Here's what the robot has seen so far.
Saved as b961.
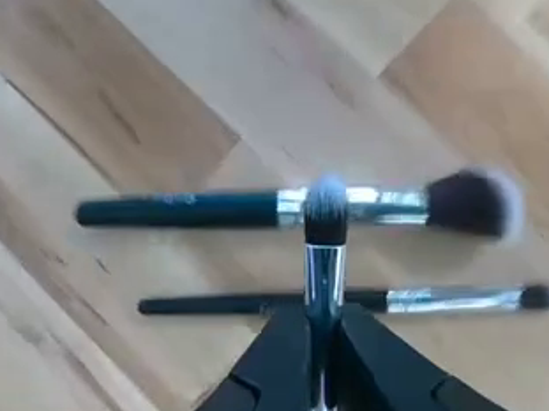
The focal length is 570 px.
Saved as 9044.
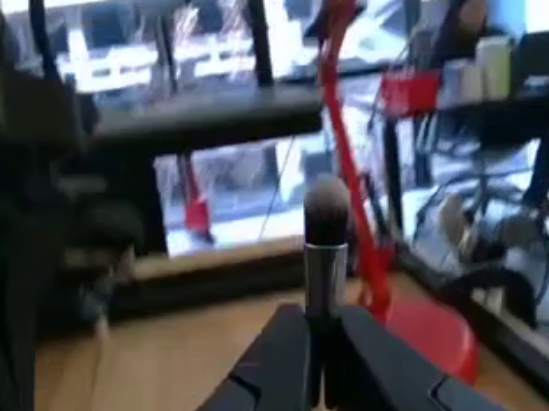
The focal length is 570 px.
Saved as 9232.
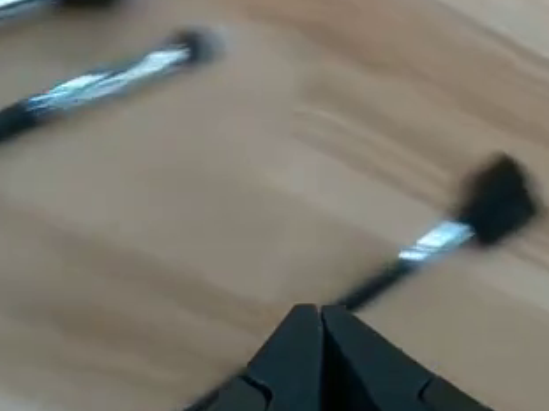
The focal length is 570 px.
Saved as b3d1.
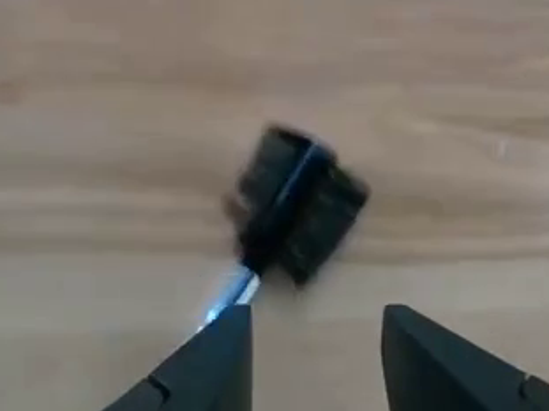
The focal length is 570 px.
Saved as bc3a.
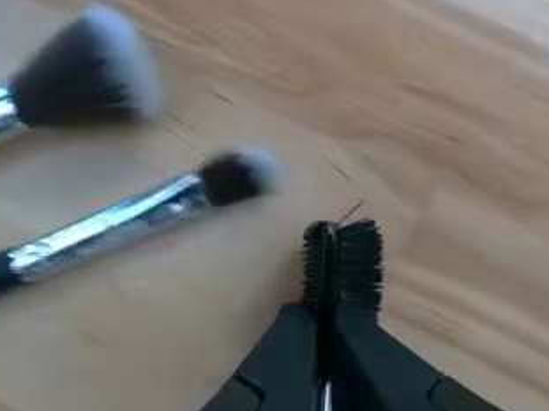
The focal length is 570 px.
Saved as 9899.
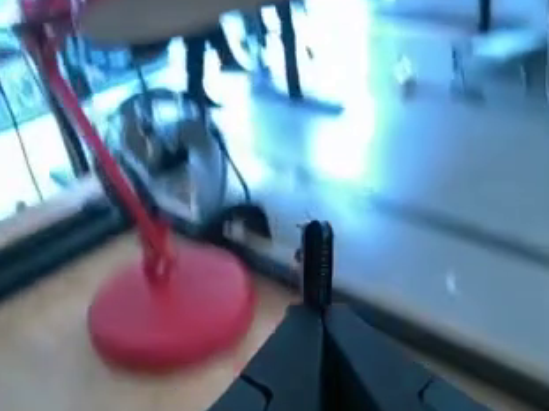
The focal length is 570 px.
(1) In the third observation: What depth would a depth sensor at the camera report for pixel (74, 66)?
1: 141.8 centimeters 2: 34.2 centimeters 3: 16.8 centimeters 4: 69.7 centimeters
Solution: 3: 16.8 centimeters
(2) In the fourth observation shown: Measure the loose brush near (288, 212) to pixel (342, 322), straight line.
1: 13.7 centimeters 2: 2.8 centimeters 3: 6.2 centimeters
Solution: 2: 2.8 centimeters
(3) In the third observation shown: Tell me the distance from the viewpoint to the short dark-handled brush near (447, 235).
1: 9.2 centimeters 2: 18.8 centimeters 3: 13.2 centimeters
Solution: 2: 18.8 centimeters
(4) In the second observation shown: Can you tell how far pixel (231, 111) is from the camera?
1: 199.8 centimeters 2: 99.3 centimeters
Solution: 2: 99.3 centimeters
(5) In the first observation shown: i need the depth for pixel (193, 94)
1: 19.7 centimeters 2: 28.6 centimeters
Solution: 1: 19.7 centimeters
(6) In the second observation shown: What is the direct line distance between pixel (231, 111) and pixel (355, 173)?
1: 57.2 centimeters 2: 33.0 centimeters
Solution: 1: 57.2 centimeters
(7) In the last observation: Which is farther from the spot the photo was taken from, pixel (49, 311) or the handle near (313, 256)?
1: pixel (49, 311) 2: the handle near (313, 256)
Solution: 1: pixel (49, 311)
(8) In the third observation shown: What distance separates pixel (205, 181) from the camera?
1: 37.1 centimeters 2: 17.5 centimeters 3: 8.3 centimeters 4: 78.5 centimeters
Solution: 2: 17.5 centimeters
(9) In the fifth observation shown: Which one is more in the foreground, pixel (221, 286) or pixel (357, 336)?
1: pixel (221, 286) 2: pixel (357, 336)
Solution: 2: pixel (357, 336)
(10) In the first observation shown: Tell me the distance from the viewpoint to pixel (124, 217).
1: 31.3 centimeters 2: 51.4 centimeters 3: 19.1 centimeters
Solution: 3: 19.1 centimeters
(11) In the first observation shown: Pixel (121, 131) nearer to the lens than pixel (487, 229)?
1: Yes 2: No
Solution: 2: No
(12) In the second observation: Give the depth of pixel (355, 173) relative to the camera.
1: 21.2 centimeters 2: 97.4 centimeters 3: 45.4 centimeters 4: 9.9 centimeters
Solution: 3: 45.4 centimeters
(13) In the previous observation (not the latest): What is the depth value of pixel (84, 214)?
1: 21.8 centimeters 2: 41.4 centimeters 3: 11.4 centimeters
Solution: 3: 11.4 centimeters
